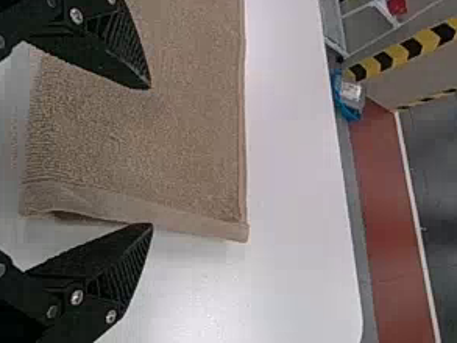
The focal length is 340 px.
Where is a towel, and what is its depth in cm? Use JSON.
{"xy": [136, 152], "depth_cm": 23.8}
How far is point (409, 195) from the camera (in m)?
3.015
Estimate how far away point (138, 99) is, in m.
0.251
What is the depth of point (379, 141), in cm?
285.4
